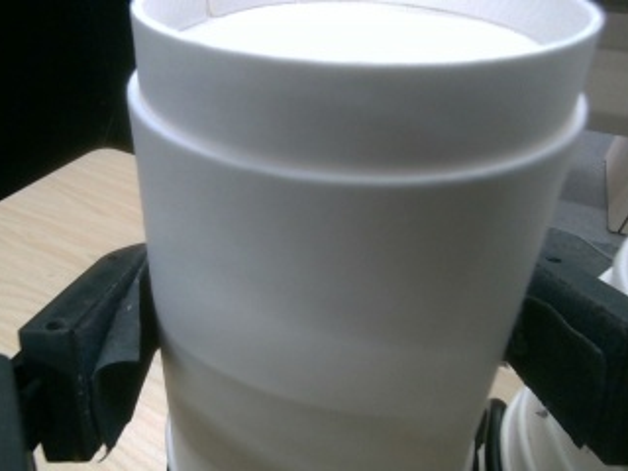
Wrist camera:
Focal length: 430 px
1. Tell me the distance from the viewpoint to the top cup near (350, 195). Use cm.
4.6 centimeters
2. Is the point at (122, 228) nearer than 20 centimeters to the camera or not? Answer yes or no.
no
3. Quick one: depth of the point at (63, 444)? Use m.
0.064 meters
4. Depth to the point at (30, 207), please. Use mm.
453 millimeters
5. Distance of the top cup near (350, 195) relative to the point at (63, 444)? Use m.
0.060 meters
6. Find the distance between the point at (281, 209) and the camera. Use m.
0.048 meters
